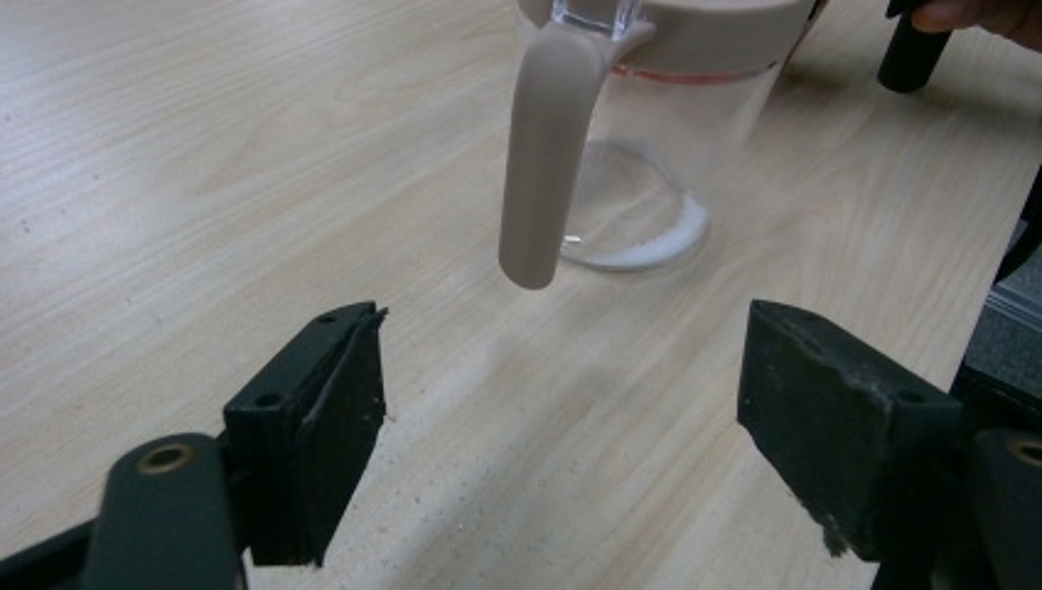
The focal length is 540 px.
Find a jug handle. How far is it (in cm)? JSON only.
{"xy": [573, 55], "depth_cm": 10.8}
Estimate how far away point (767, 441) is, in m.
0.090
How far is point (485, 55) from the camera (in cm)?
27.2
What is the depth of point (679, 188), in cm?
16.9
